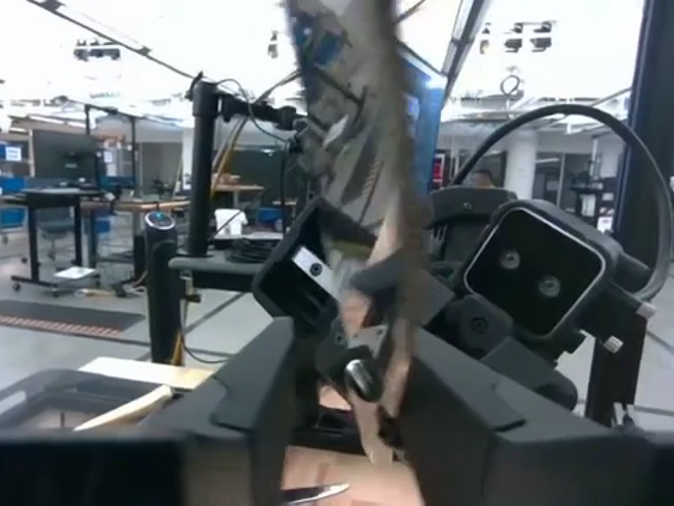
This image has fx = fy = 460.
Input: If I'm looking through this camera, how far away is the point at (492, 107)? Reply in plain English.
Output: The z-distance from the camera to the point at (492, 107) is 4.99 m.
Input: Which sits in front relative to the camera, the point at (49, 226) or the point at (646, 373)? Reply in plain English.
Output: Out of the point at (49, 226) and the point at (646, 373), closest to the camera is the point at (646, 373).
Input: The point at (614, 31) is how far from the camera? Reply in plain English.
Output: The point at (614, 31) is at a depth of 4.38 m.
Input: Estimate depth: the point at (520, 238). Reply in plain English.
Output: From the lens, the point at (520, 238) is about 0.20 m away.
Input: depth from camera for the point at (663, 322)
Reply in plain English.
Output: The depth of the point at (663, 322) is 4.27 m.
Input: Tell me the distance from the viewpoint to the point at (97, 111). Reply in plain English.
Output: Along the camera's viewing axis, the point at (97, 111) is 4.89 m out.
